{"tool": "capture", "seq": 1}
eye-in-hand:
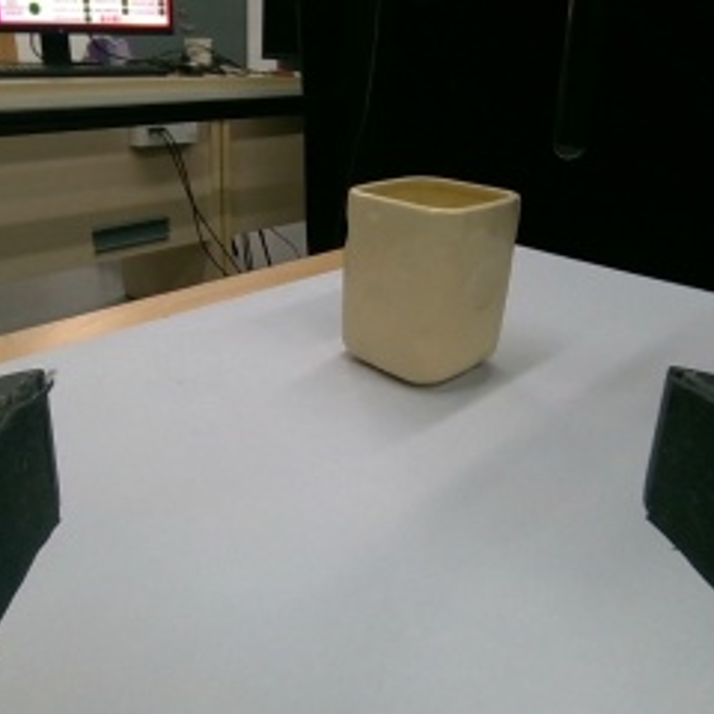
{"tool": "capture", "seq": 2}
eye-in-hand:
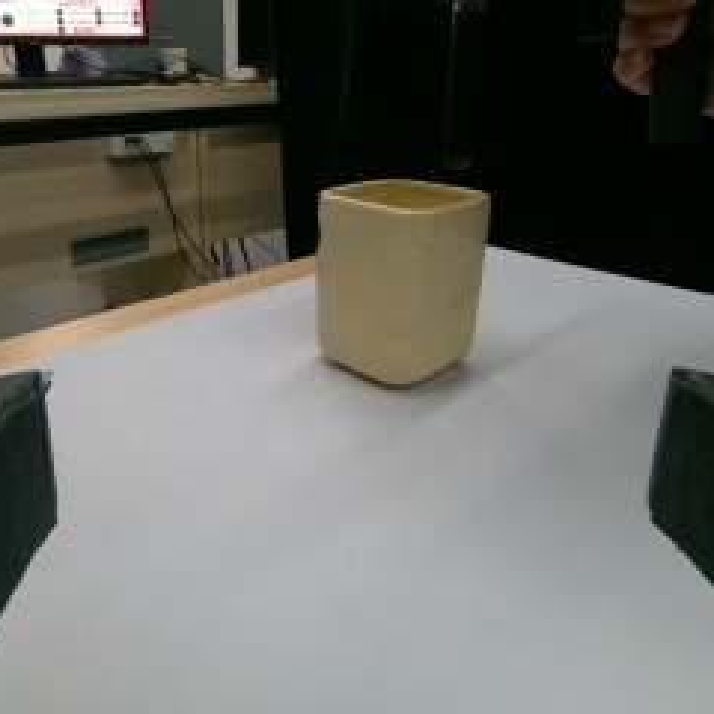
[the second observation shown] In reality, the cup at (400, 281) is 10 cm wide.
